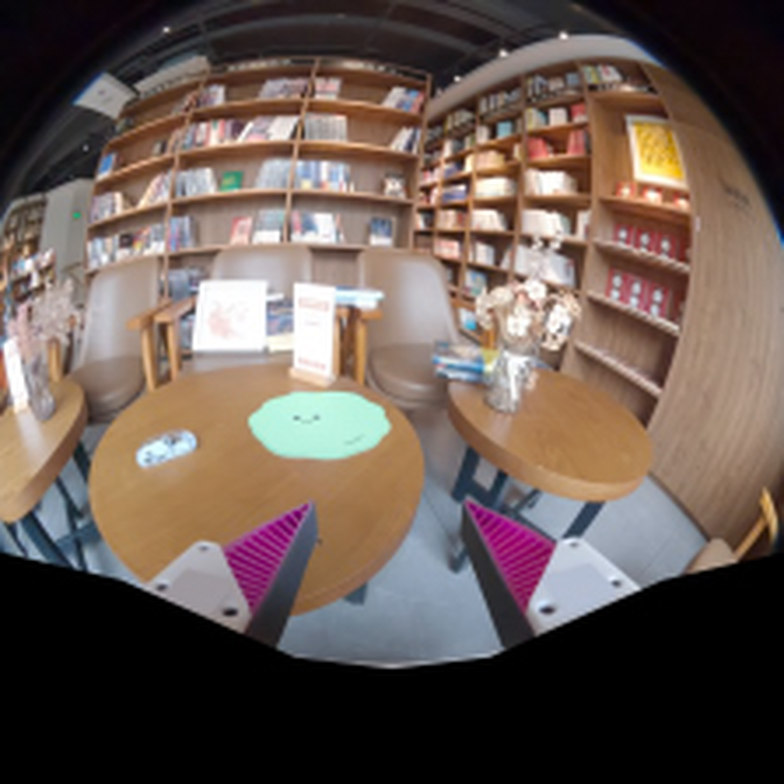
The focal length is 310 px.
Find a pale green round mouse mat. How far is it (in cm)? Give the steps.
Position in the image: (320, 425)
Endpoints: (250, 425), (390, 425)
Size in the image = 390 - 250 = 140 px
True size ≈ 25.3 cm
Distance = focal length * true size / size in the image = 310 * 25.3 / 140 = 56.0 cm
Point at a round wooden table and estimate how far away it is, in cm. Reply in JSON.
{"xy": [211, 502], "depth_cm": 33.0}
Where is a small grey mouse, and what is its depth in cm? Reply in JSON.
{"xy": [166, 449], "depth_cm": 37.3}
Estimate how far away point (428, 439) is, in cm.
147.6
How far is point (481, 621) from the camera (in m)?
0.645
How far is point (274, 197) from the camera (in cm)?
177.6
